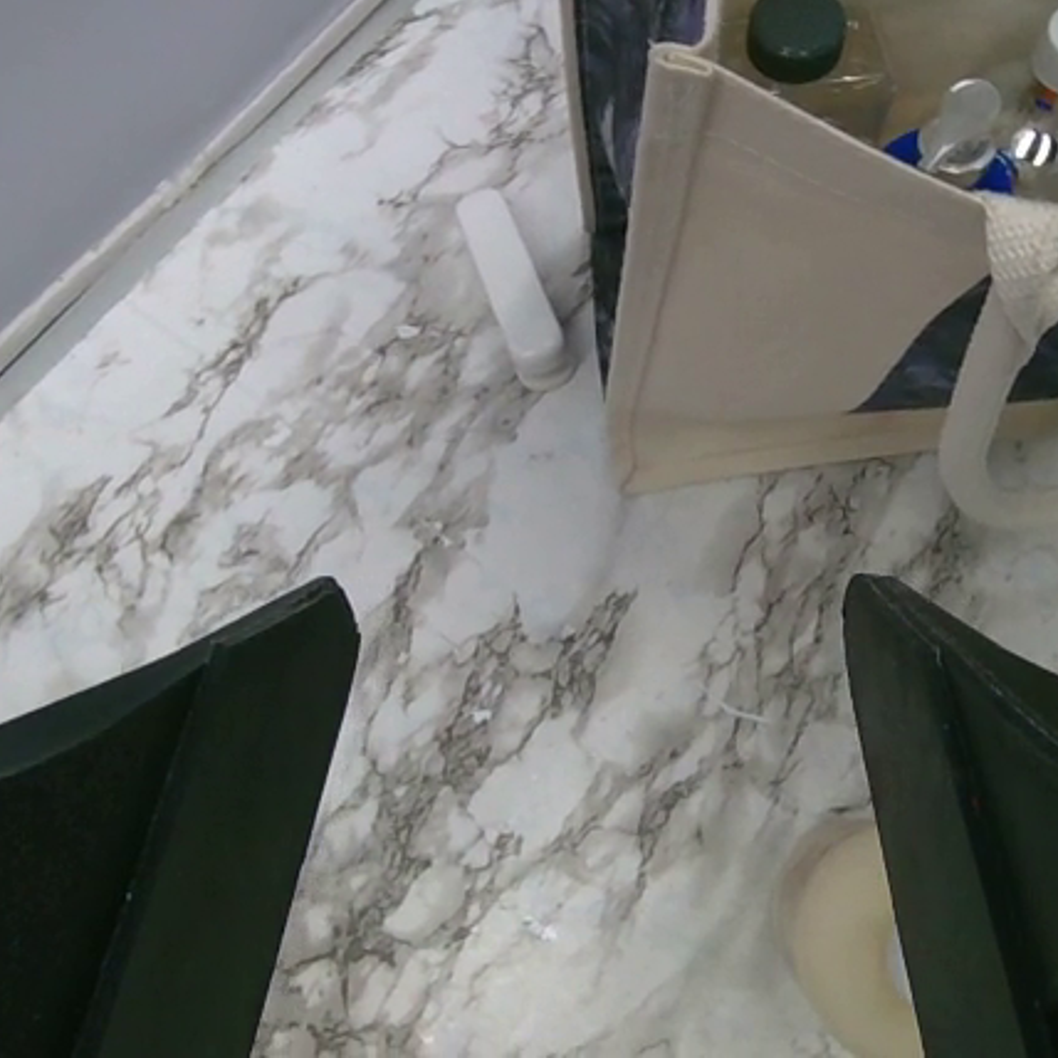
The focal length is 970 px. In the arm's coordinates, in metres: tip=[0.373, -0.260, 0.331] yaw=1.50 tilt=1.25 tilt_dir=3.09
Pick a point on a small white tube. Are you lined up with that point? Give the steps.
Small white tube: pixel (505, 268)
Spot straight below the gripper: (661, 772)
Offset right in the picture ~ -0.074 m
Offset up in the picture ~ 0.237 m
Picture right, in the arm's axes = (cos(yaw), sin(yaw)) = (cos(1.50), sin(1.50)) = (0.071, 0.997)
Picture up, in the arm's axes = (-sin(yaw), cos(yaw)) = (-0.997, 0.071)
Move = offset right * picture right + offset up * picture up = -0.074 * (0.071, 0.997) + 0.237 * (-0.997, 0.071) = (-0.242, -0.057) m
Goal = tip + move = (0.373, -0.260) + (-0.242, -0.057) = (0.131, -0.317) m
Length of the move = sqrt((-0.242)**2 + (-0.057)**2) = 0.249 m
Lined up (within 0.02 m)? 0.249 >= 0.02, so no
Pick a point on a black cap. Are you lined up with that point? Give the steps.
Black cap: pixel (797, 21)
Spot straight below the gripper: (661, 772)
Offset right in the picture ~ 0.057 m
Offset up in the picture ~ 0.243 m
Picture right, in the arm's axes = (cos(yaw), sin(yaw)) = (cos(1.50), sin(1.50)) = (0.071, 0.997)
Picture up, in the arm's axes = (-sin(yaw), cos(yaw)) = (-0.997, 0.071)
Move = offset right * picture right + offset up * picture up = 0.057 * (0.071, 0.997) + 0.243 * (-0.997, 0.071) = (-0.238, 0.074) m
Goal = tip + move = (0.373, -0.260) + (-0.238, 0.074) = (0.135, -0.186) m
Length of the move = sqrt((-0.238)**2 + 0.074**2) = 0.249 m
Lined up (within 0.02 m)? 0.249 >= 0.02, so no
